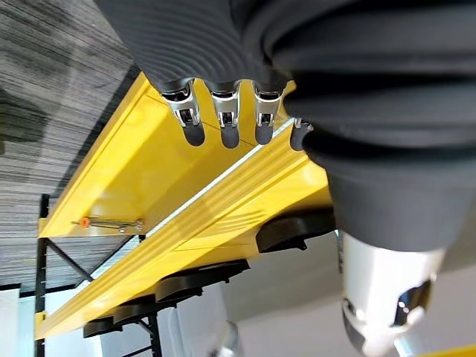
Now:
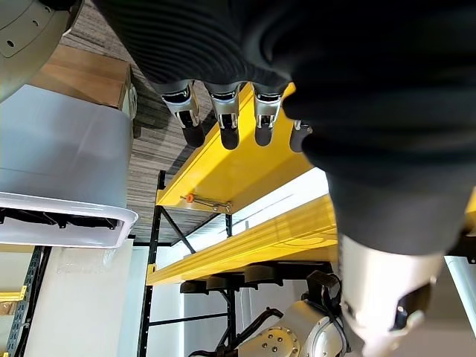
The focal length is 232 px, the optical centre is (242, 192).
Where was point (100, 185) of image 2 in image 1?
out of view
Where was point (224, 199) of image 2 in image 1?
[134, 217]
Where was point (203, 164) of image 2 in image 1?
[95, 178]
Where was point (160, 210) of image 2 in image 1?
[45, 244]
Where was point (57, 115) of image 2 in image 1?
out of view
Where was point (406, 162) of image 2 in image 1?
on the gripper
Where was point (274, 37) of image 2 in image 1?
on the gripper
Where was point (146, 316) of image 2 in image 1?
out of view
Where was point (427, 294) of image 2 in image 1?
on the gripper
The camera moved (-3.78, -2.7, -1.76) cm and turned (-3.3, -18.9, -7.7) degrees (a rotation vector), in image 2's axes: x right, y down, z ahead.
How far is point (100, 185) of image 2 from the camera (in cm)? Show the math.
Match in image 1: out of view, so can't triangulate
Estimated depth ~ 48.3 cm
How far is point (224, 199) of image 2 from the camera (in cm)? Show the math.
Match in image 1: (134, 217)
Lens distortion: small
With the camera's turn undone = (134, 217) rotated by (3.3, 18.9, 7.7) degrees = (216, 193)
Disparity in x = 216 - 224 = -8 px, too small to triangulate
Estimated depth ~ 107.3 cm
